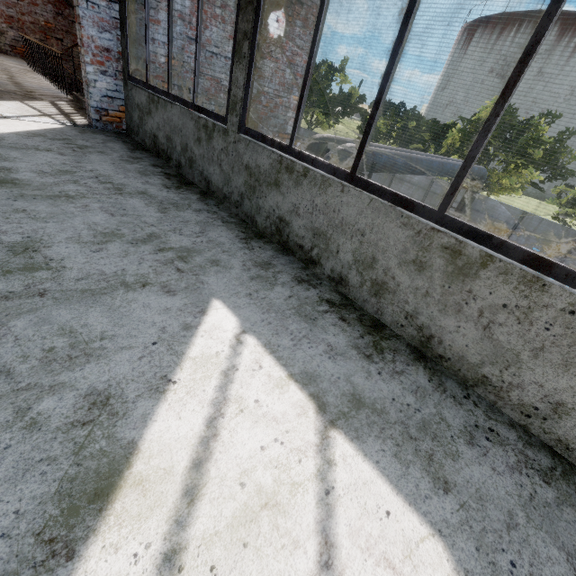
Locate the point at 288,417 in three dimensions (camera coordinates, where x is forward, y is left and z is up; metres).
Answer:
(1.39, 0.00, -0.62)

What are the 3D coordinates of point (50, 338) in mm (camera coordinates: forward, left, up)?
(1429, 1176, -252)

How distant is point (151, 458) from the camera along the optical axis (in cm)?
111

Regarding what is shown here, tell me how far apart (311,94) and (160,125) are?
25777 mm

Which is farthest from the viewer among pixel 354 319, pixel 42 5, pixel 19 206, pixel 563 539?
pixel 42 5

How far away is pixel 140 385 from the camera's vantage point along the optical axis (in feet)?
4.40

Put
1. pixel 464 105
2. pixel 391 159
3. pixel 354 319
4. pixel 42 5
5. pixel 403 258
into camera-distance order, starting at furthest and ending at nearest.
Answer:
pixel 464 105 > pixel 42 5 > pixel 391 159 > pixel 354 319 > pixel 403 258

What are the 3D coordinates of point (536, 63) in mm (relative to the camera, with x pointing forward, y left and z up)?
(58031, -50143, 45246)

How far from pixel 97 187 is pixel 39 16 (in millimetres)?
13251

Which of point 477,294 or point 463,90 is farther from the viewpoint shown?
point 463,90

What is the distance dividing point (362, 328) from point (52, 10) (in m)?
16.0

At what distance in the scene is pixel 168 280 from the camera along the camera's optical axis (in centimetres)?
203

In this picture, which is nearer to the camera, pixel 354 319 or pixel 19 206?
pixel 354 319

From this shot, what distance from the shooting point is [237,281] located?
87.5 inches

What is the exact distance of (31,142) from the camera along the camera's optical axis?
3.62 meters

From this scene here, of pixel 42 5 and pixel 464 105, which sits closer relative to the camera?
pixel 42 5

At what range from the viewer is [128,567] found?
2.83 feet

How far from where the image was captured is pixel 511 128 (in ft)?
54.7

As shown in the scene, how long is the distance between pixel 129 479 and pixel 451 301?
6.24ft

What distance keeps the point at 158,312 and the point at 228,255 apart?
918mm

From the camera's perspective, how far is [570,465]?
156cm

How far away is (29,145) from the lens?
11.6 feet

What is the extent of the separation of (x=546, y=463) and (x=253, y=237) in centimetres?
265
